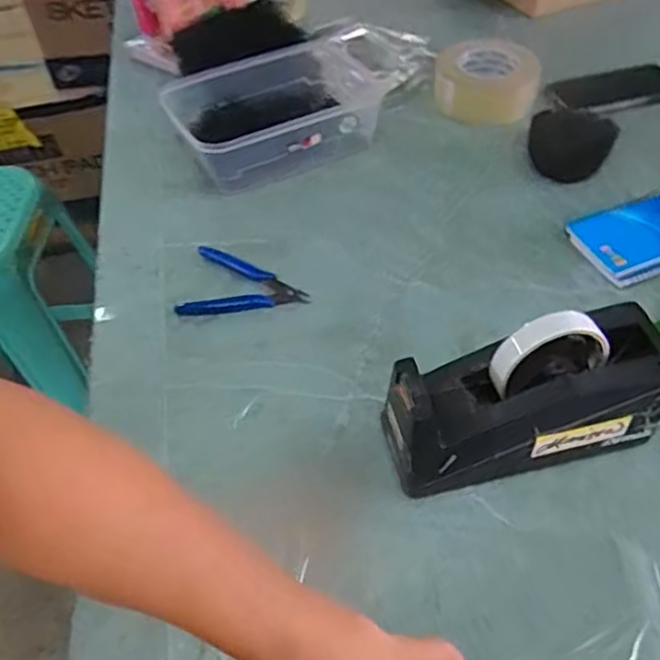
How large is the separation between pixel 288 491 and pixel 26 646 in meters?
1.03

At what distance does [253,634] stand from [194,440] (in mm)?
278

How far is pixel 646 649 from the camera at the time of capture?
15.57 inches

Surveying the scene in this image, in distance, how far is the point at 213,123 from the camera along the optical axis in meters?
0.83

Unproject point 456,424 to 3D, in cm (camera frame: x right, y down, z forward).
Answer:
(8.8, 6.6, 44.8)

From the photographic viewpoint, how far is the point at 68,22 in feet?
5.20

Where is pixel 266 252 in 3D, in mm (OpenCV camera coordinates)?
(-64, -79, 671)

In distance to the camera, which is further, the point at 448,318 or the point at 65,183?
the point at 65,183

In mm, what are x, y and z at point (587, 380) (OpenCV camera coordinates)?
(179, 35, 443)

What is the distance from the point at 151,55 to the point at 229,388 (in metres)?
0.63

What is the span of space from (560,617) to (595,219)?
0.43 meters

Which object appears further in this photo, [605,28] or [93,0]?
[93,0]

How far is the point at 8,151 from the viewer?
1.81 meters

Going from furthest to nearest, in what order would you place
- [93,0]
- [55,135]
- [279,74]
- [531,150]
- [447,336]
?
[55,135] > [93,0] > [279,74] > [531,150] > [447,336]

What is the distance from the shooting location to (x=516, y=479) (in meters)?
0.49

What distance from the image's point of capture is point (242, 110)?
829mm

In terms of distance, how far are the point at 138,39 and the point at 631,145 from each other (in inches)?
28.13

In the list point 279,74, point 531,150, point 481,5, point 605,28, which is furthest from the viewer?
point 481,5

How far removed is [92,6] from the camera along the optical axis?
61.07 inches

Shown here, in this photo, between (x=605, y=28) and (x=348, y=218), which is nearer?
(x=348, y=218)

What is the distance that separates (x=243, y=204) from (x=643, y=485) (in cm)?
49.9

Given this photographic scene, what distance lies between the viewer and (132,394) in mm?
567

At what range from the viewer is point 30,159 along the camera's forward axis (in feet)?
5.85
